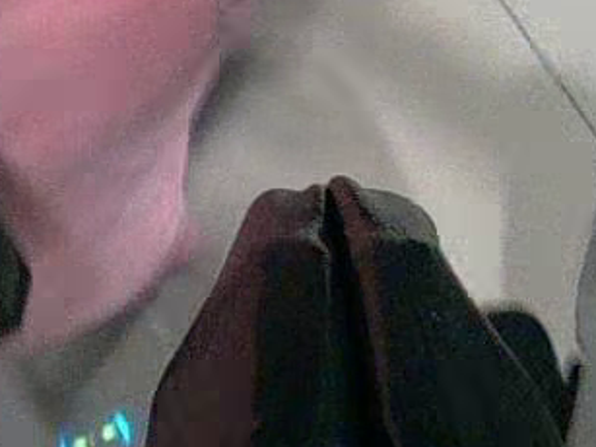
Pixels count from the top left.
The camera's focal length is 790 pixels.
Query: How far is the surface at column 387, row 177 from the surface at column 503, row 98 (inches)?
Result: Approximately 5.1 inches.
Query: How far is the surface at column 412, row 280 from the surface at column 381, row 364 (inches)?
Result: Approximately 0.4 inches.
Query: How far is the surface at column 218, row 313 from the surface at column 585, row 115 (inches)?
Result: Approximately 24.9 inches.
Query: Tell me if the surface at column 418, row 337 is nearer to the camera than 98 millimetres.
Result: Yes.
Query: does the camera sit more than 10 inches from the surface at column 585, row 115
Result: Yes.
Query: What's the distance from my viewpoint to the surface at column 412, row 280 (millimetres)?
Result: Approximately 71 millimetres.
